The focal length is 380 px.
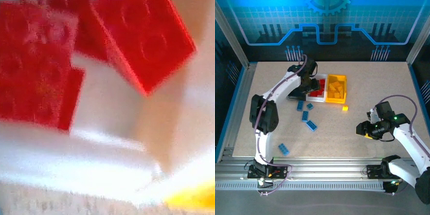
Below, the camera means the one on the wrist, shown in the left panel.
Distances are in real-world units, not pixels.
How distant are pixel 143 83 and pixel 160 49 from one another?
1.6 centimetres

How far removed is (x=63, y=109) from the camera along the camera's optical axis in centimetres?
17.0

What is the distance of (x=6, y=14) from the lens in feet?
0.469

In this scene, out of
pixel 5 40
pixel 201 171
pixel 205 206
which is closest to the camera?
pixel 5 40

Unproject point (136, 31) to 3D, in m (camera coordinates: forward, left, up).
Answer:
(0.158, -0.012, 0.031)

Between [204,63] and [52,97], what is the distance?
6.7 centimetres

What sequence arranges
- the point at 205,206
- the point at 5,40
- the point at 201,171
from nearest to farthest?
the point at 5,40 → the point at 201,171 → the point at 205,206

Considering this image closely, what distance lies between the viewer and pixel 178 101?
0.181m

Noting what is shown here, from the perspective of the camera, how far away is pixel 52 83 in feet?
0.501

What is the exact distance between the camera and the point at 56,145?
6.41 inches

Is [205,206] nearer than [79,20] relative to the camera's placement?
No

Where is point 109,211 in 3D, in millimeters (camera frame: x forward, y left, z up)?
(222, -1, -62)

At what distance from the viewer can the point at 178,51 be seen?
16.7 centimetres

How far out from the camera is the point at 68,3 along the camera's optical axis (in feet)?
0.549

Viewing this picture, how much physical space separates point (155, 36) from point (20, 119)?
66mm

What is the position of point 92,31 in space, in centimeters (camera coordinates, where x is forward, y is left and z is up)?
(16.3, 0.6, 3.2)

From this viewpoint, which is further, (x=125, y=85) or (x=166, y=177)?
(x=125, y=85)

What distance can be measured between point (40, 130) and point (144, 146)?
2.18 inches

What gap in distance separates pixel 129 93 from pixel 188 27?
48 mm

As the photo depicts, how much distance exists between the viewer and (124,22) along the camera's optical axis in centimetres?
15.5

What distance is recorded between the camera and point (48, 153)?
16.0cm

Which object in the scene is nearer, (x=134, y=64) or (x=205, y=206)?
(x=134, y=64)

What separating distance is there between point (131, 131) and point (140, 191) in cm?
3.8
